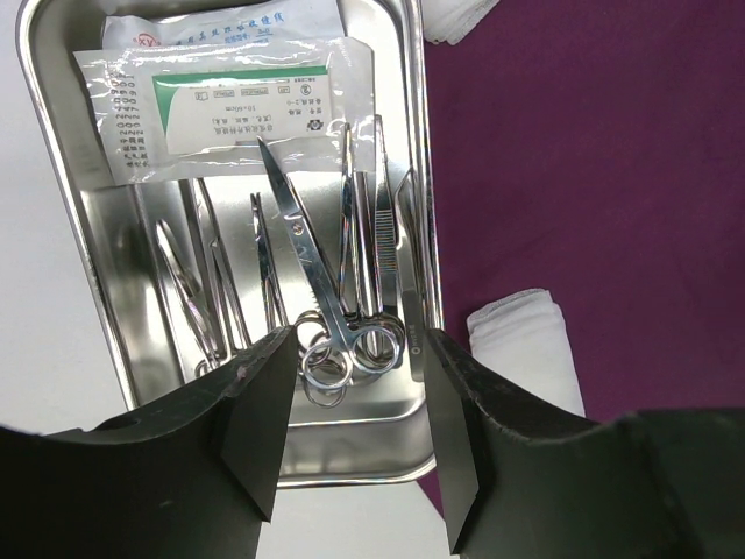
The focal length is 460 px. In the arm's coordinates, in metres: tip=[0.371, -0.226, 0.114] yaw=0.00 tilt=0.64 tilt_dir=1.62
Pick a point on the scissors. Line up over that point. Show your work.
Scissors: pixel (342, 340)
Where the gripper would land: (371, 274)
Error right in the image ≈ -0.016 m
Error up in the image ≈ -0.036 m
Image right, in the arm's axes = (cos(yaw), sin(yaw)) = (cos(0.00), sin(0.00)) = (1.000, 0.000)
Image up, in the arm's axes = (-sin(yaw), cos(yaw)) = (0.000, 1.000)
Move = error right × image right + error up × image up = -0.016 × (1.000, 0.000) + (-0.036) × (0.000, 1.000) = (-0.016, -0.036) m
Goal = tip + move = (0.371, -0.226) + (-0.016, -0.036) = (0.355, -0.262) m
Length of the move = √((-0.016)² + (-0.036)²) = 0.039 m
Lined up before moving (within 0.02 m)? 0.039 ≥ 0.02, so no
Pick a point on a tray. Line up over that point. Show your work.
Tray: pixel (370, 439)
Where the gripper would land: (371, 274)
Error right in the image ≈ -0.001 m
Error up in the image ≈ -0.095 m
Image right, in the arm's axes = (cos(yaw), sin(yaw)) = (cos(0.00), sin(0.00)) = (1.000, 0.000)
Image up, in the arm's axes = (-sin(yaw), cos(yaw)) = (0.000, 1.000)
Move = error right × image right + error up × image up = -0.001 × (1.000, 0.000) + (-0.095) × (0.000, 1.000) = (-0.001, -0.095) m
Goal = tip + move = (0.371, -0.226) + (-0.001, -0.095) = (0.370, -0.321) m
Length of the move = √((-0.001)² + (-0.095)²) = 0.095 m
Lined up before moving (within 0.02 m)? 0.095 ≥ 0.02, so no
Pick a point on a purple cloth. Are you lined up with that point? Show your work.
Purple cloth: pixel (588, 119)
Where the gripper would land: (371, 274)
Error right in the image ≈ 0.105 m
Error up in the image ≈ 0.076 m
Image right, in the arm's axes = (cos(yaw), sin(yaw)) = (cos(0.00), sin(0.00)) = (1.000, 0.000)
Image up, in the arm's axes = (-sin(yaw), cos(yaw)) = (0.000, 1.000)
Move = error right × image right + error up × image up = 0.105 × (1.000, 0.000) + 0.076 × (0.000, 1.000) = (0.105, 0.076) m
Goal = tip + move = (0.371, -0.226) + (0.105, 0.076) = (0.476, -0.150) m
Length of the move = √(0.105² + 0.076²) = 0.130 m
Lined up (within 0.02 m)? 0.130 ≥ 0.02, so no
